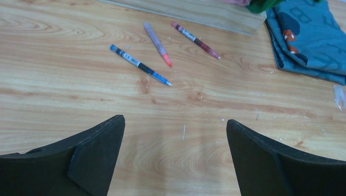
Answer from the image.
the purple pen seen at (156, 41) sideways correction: Left 38mm.
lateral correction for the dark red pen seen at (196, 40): Right.
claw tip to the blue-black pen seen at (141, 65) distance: 167mm.
